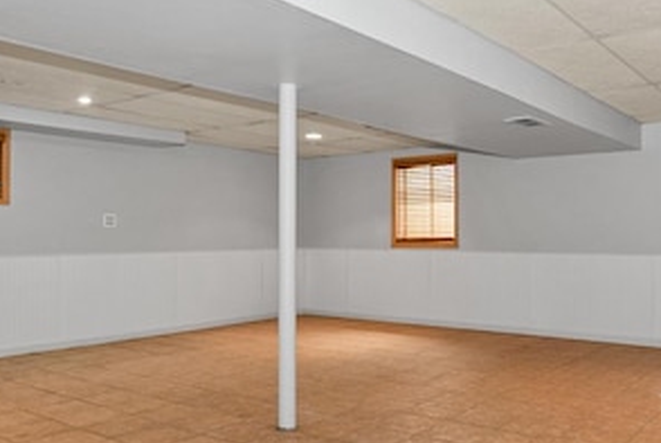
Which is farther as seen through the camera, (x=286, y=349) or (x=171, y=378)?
(x=171, y=378)

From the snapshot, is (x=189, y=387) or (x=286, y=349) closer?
(x=286, y=349)

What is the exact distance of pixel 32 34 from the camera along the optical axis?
3592mm

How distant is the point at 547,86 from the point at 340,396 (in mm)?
3096

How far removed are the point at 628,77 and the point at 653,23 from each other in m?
1.37

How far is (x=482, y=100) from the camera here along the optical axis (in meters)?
4.81

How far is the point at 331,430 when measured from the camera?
4369 mm

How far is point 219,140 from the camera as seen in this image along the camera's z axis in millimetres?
9183

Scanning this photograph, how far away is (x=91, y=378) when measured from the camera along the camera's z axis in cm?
620

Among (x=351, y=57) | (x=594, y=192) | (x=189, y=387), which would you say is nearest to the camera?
(x=351, y=57)

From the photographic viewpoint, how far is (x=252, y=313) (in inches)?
398

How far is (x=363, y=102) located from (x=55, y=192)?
463cm

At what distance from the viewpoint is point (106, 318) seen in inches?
328

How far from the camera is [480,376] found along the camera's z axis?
5824mm

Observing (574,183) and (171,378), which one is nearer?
(171,378)

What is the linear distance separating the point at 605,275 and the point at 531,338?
1.21 metres

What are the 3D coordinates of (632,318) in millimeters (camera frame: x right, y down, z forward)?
(3596, 1147, 7222)

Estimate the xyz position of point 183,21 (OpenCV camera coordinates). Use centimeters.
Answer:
(-72, -100, 328)

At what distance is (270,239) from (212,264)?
126 centimetres

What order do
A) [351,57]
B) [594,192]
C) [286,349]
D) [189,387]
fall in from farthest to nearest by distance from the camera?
[594,192] → [189,387] → [286,349] → [351,57]

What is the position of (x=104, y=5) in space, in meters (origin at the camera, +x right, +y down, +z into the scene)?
(-1.04, -1.01, 3.12)

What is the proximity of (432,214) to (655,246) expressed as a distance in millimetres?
3265

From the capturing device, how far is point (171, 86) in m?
5.80
